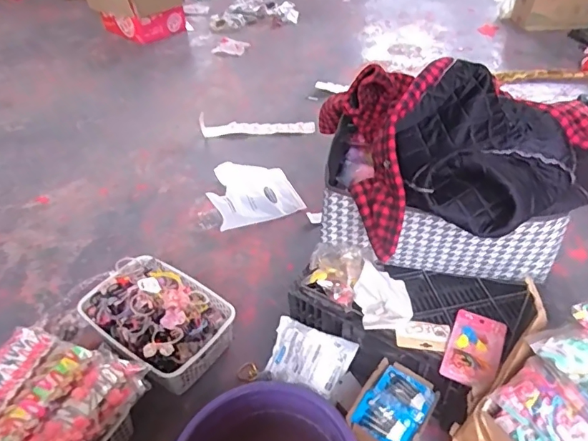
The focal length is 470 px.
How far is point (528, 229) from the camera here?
0.742 m

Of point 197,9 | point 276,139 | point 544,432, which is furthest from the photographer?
point 197,9

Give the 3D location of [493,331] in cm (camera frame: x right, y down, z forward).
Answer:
(33.5, 18.6, 79.5)

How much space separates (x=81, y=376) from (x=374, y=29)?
2.151 metres

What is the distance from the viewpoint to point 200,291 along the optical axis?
39.95 inches

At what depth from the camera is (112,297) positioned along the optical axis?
976 millimetres

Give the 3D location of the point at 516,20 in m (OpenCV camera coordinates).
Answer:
(1.100, -0.992, 2.301)

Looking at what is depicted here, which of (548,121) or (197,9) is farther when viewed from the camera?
(197,9)

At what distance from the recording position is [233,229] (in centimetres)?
125.7

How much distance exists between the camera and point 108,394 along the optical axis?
80.6 centimetres

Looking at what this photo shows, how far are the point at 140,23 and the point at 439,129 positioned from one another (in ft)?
6.442

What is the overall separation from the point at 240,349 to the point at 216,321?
0.087 m

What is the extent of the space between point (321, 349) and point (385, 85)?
50.5cm

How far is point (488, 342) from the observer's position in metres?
0.784

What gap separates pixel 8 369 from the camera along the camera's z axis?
32.63 inches

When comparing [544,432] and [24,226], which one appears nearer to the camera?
[544,432]

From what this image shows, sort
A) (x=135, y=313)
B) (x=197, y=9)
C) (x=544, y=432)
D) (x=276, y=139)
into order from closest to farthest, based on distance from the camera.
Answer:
(x=544, y=432), (x=135, y=313), (x=276, y=139), (x=197, y=9)

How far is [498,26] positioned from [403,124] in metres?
1.872

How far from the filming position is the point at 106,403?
0.791m

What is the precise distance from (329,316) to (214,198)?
0.596 metres

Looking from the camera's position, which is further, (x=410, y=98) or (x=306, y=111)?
(x=306, y=111)

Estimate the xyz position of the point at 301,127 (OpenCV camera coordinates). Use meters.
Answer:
(0.027, -0.333, 1.687)

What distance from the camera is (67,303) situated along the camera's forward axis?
113.1 centimetres
